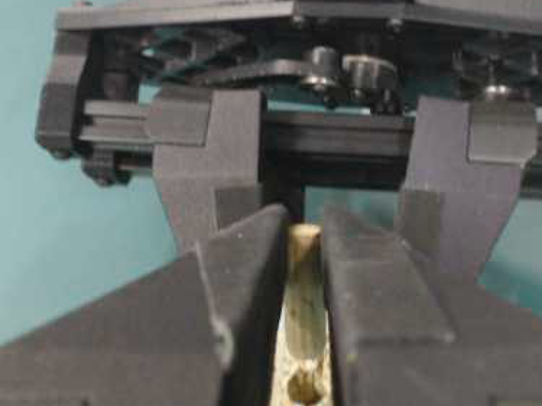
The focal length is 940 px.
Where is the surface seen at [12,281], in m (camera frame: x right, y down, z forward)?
(-0.075, 0.023, 0.278)

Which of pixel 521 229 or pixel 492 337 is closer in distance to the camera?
pixel 492 337

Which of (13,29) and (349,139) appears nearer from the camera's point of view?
(349,139)

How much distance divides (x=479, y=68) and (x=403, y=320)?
0.481 feet

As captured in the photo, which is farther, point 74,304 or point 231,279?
point 74,304

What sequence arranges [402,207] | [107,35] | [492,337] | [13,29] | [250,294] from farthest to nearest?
1. [13,29]
2. [107,35]
3. [402,207]
4. [250,294]
5. [492,337]

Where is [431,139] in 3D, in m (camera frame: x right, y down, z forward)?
(0.035, -0.014, 0.206)

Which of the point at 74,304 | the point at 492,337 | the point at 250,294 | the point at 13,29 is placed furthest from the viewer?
the point at 13,29

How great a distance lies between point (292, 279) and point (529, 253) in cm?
14.2

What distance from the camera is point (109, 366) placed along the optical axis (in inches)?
3.44

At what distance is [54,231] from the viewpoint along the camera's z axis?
0.291 m

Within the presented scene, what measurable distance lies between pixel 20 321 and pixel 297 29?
0.382 ft

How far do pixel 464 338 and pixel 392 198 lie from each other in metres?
0.202

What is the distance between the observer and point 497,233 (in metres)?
0.198

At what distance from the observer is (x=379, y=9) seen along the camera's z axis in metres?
0.210

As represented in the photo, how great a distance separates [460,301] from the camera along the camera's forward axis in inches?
4.05

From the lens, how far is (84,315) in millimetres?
102

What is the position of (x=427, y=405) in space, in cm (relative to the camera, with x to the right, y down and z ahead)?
(1.3, 1.7, 7.9)

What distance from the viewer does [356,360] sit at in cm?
9.3

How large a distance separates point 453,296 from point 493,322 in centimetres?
1.0

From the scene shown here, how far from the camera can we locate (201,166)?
0.213 meters

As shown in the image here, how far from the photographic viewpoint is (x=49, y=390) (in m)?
0.083

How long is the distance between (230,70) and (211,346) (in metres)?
0.149
